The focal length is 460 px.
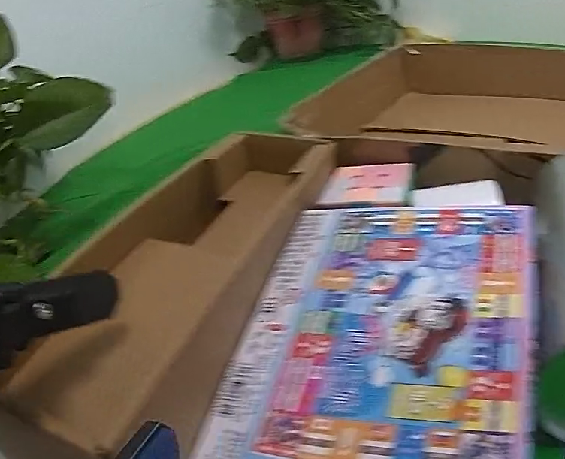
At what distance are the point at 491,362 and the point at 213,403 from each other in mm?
117

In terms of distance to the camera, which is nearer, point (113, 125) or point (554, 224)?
point (554, 224)

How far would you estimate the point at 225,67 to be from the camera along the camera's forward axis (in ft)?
3.772

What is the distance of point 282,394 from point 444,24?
1.123m

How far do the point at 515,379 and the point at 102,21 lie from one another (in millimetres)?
988

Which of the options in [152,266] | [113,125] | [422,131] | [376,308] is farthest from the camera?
[113,125]

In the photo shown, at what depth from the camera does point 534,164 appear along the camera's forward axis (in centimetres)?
26.4

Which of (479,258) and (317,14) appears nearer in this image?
(479,258)

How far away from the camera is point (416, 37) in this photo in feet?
3.646

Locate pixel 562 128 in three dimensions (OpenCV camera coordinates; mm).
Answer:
(295, -120, 433)

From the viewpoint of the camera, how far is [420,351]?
0.576 ft

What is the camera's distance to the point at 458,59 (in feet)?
1.766

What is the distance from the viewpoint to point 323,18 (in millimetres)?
1071

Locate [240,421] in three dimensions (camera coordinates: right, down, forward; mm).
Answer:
(-19, 77, 178)

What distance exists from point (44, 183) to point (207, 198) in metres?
0.646

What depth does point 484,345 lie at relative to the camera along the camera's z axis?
167 mm

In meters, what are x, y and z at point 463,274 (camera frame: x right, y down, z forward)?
(0.082, 0.020, 0.199)

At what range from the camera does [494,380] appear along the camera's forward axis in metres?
0.153

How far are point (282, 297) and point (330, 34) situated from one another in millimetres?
1056

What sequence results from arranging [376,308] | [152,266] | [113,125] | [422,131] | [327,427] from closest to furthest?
[327,427] < [376,308] < [152,266] < [422,131] < [113,125]

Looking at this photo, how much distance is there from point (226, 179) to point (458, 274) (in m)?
0.204

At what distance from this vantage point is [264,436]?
0.553 ft
